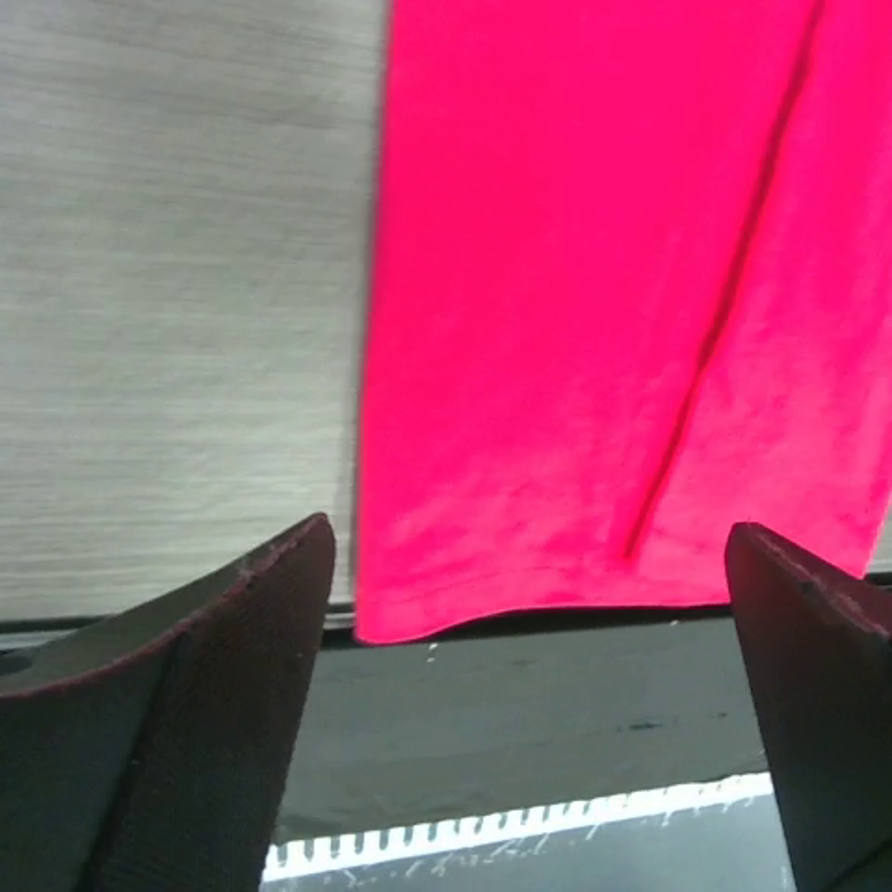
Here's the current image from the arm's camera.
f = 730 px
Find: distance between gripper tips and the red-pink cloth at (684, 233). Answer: 5.4in
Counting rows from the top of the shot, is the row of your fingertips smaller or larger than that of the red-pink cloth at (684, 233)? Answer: larger
